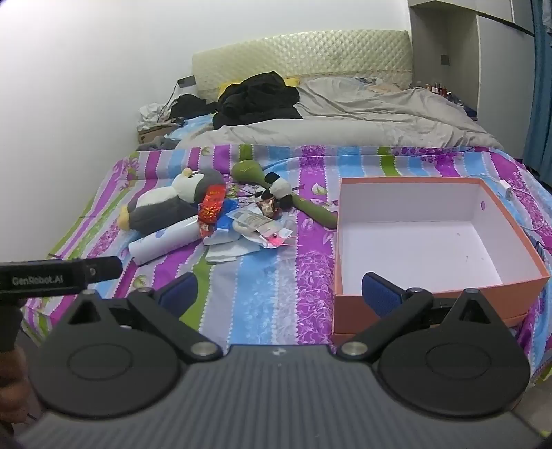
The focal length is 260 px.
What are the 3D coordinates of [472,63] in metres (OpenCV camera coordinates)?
(1.472, -1.166, 1.261)

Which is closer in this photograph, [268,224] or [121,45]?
[268,224]

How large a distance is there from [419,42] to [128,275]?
242.2cm

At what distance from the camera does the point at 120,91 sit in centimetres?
152.5

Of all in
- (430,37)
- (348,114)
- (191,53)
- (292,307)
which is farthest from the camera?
(191,53)

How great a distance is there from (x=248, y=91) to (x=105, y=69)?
3.966 ft

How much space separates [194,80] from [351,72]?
4.478 feet

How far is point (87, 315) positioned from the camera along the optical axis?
7.2 centimetres

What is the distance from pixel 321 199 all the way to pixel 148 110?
6.024 ft

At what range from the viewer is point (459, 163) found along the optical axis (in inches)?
27.17

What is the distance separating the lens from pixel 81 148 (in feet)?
3.983

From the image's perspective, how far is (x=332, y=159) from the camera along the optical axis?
795 millimetres

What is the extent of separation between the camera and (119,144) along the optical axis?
62.63 inches

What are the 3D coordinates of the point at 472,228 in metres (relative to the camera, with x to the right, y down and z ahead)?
(0.451, 0.029, 0.474)

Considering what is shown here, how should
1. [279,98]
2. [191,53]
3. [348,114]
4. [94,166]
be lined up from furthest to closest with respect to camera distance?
[191,53], [94,166], [279,98], [348,114]

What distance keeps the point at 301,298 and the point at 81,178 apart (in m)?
1.530

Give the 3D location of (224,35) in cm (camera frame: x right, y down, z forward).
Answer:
(-47.4, -154.5, 175.5)

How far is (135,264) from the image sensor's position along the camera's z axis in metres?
0.563

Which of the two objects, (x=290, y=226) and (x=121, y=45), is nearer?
(x=290, y=226)

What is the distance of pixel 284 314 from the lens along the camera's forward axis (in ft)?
1.346

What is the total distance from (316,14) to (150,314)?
7.497ft

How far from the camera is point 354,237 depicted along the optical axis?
1.771 ft

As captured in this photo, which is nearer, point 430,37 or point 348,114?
point 348,114
